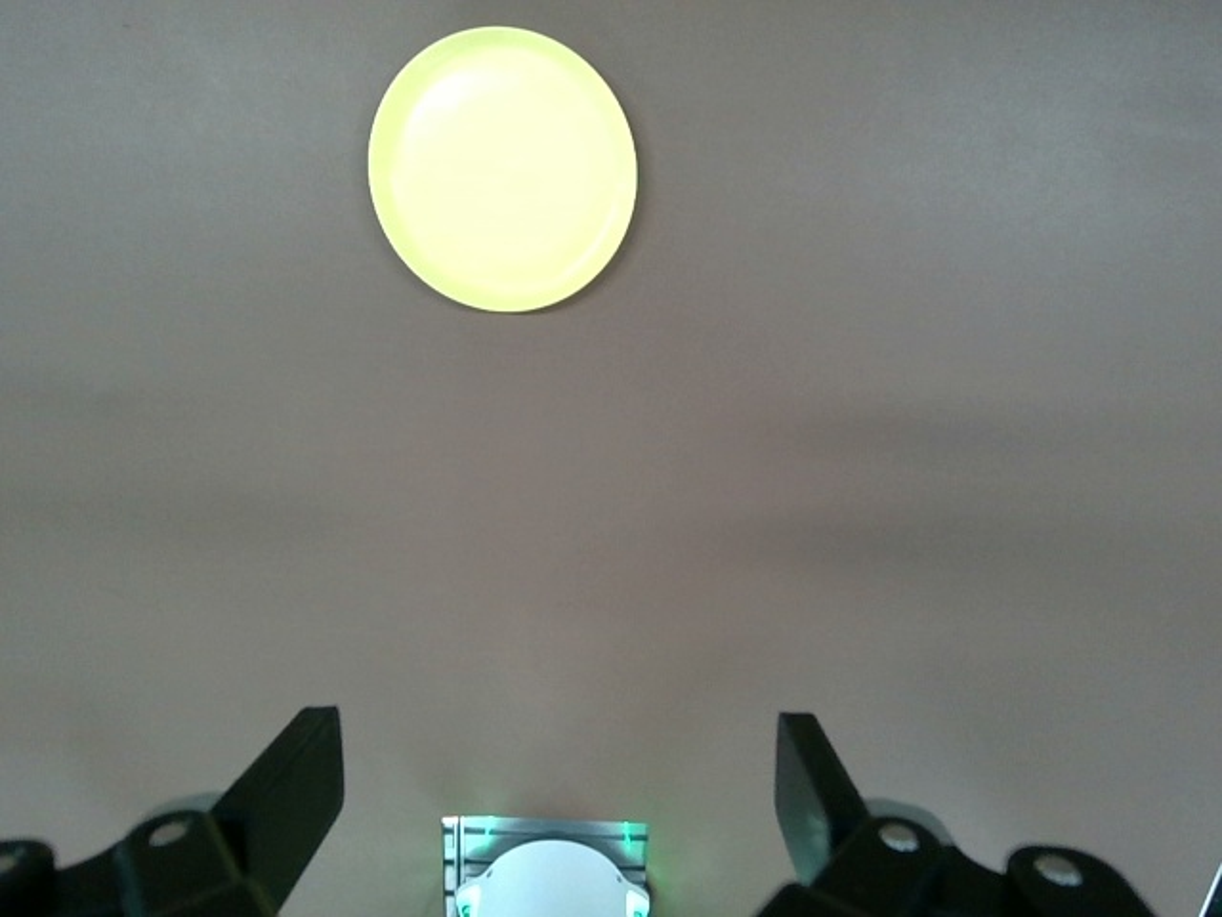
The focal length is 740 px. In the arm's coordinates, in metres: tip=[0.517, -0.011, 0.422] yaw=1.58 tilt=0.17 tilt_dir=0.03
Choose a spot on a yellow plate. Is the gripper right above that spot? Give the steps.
Yellow plate: pixel (503, 169)
Going straight down, the gripper lands at: (593, 386)
Error right in the image ≈ -0.061 m
Error up in the image ≈ 0.157 m
Image right, in the arm's axes = (cos(yaw), sin(yaw)) = (cos(1.58), sin(1.58)) = (-0.009, 1.000)
Image up, in the arm's axes = (-sin(yaw), cos(yaw)) = (-1.000, -0.009)
Move = error right · image right + error up · image up = -0.061 · (-0.009, 1.000) + 0.157 · (-1.000, -0.009) = (-0.156, -0.062) m
Target = tip + move = (0.517, -0.011) + (-0.156, -0.062) = (0.361, -0.073) m
Length of the move = √((-0.156)² + (-0.062)²) = 0.168 m
Lined up (within 0.02 m)? 0.168 ≥ 0.02, so no
